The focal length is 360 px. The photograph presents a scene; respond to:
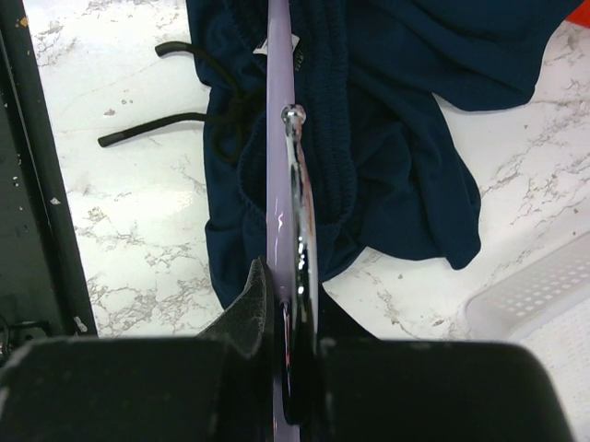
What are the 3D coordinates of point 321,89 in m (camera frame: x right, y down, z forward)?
(0.020, -0.093, 0.254)

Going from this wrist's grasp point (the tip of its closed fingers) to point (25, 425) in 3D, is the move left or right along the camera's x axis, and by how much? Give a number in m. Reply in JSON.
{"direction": "left", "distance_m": 0.021}

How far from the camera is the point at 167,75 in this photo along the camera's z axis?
0.30 metres

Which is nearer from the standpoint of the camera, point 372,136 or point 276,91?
point 276,91

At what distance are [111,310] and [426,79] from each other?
14.05 inches

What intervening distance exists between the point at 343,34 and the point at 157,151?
0.589 feet

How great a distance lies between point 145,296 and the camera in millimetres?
342

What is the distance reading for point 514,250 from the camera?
0.41 metres

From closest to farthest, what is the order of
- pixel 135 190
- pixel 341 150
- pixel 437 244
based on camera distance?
pixel 341 150 → pixel 135 190 → pixel 437 244

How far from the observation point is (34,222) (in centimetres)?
30.7

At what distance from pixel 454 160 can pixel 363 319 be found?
0.624 ft

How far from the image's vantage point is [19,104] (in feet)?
0.94

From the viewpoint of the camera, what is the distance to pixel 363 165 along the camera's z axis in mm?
312

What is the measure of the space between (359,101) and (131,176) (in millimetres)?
210

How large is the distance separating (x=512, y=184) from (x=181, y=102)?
1.139 ft

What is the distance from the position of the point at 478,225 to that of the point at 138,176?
0.35 meters

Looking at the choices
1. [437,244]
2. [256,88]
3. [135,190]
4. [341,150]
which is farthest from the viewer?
[437,244]

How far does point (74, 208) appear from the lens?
0.31 m

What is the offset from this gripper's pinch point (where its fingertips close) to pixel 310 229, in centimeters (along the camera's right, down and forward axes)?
(0.6, -1.9, -5.2)

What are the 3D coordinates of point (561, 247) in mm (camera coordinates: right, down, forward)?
(315, 30, 418)

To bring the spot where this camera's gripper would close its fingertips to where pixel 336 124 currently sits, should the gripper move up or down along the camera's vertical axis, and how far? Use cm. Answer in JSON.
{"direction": "up", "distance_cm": 9.1}

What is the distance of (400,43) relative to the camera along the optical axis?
0.30m

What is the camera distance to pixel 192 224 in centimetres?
33.3

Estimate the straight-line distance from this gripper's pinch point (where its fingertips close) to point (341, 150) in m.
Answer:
0.14

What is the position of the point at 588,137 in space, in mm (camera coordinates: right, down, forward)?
(323, -92, 390)

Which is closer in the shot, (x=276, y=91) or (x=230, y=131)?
(x=276, y=91)
